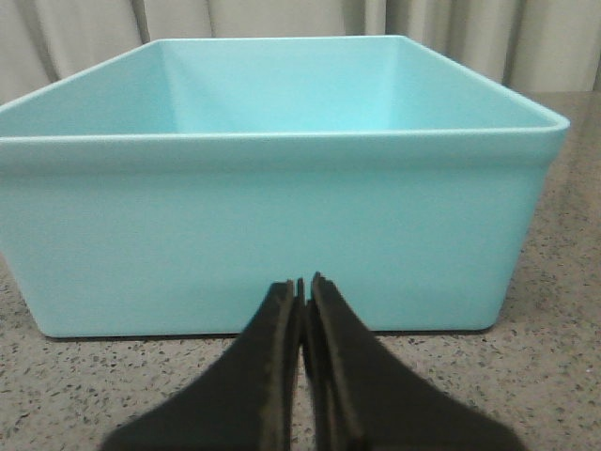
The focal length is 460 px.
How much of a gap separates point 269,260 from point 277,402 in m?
0.130

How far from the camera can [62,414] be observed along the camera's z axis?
0.183 metres

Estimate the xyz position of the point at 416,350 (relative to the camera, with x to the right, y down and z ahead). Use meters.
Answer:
(0.052, 0.066, 0.210)

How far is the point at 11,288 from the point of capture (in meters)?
0.259

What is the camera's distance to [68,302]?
20.6cm

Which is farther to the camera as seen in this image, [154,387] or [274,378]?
[154,387]

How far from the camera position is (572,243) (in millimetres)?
290

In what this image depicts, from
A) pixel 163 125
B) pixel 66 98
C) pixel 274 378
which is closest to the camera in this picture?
pixel 274 378

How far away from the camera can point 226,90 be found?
1.528 feet

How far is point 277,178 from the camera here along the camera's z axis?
176 millimetres

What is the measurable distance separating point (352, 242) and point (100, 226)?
102 mm

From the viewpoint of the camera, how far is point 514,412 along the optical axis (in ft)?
0.590

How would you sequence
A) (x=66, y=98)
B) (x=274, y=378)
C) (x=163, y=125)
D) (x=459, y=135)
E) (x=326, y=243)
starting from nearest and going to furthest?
1. (x=274, y=378)
2. (x=459, y=135)
3. (x=326, y=243)
4. (x=66, y=98)
5. (x=163, y=125)

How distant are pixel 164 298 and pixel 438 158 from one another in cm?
13.1

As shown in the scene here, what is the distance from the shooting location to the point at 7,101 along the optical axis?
25.96 inches

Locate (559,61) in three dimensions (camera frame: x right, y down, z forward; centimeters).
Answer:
(37.1, -20.6, 66.8)

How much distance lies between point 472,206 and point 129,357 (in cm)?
16.3

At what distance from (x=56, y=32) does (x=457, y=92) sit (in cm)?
57.4

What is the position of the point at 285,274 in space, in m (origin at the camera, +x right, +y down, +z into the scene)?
(-0.007, 0.031, 0.200)

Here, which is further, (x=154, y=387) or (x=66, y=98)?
(x=66, y=98)

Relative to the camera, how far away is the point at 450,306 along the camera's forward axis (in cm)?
21.1

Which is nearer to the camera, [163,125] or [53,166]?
[53,166]

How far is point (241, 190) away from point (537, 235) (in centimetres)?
21.6
